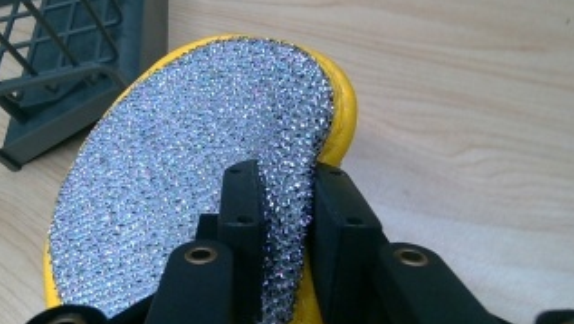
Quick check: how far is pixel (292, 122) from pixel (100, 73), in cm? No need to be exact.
11 centimetres
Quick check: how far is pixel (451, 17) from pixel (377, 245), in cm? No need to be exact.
20 centimetres
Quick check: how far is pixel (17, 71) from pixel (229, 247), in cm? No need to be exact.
27 centimetres
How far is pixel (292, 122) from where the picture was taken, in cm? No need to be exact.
11 centimetres
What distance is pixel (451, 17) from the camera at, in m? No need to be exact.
0.24 metres
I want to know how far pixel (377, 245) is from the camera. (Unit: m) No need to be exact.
0.08 metres
